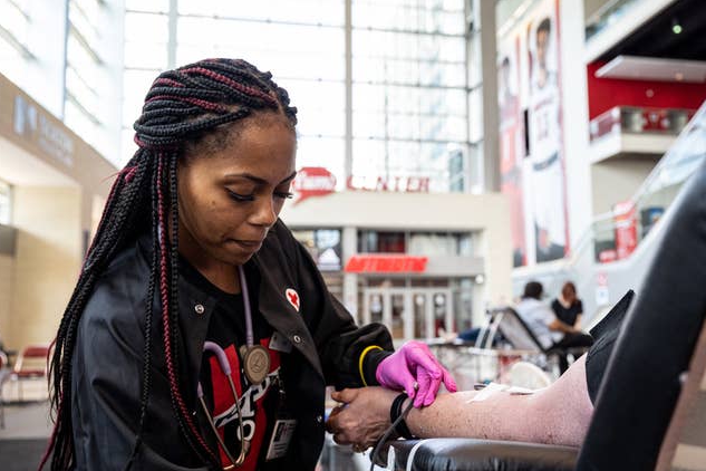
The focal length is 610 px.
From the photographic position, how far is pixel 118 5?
3.64 meters

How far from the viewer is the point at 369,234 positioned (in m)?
17.3

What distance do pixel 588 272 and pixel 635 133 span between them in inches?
220

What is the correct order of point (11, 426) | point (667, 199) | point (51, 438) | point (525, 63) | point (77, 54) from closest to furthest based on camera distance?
1. point (51, 438)
2. point (11, 426)
3. point (77, 54)
4. point (667, 199)
5. point (525, 63)

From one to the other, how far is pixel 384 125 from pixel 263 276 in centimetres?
1865

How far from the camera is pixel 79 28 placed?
6.30 metres

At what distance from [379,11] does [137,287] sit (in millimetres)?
19923

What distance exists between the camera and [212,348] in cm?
117

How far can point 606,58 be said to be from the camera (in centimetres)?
1744

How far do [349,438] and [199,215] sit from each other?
0.67m

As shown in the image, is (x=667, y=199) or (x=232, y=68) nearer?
(x=232, y=68)

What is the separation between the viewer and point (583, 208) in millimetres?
17958

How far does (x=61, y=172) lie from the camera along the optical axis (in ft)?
34.3

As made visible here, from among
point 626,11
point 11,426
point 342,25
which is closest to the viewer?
point 11,426

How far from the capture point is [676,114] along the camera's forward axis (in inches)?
614

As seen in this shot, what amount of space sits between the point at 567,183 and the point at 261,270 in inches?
747

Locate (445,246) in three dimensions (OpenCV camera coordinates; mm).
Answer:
(2714, 312, 17871)

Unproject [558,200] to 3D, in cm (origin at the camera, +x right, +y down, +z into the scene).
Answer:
(661, -113, 1959)

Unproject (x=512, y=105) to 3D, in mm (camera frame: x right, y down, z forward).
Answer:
(6095, -4963, 23288)

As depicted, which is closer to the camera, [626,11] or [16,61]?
[16,61]

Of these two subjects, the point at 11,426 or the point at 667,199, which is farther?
the point at 667,199

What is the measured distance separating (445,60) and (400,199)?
5839 mm

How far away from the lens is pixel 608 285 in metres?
11.3
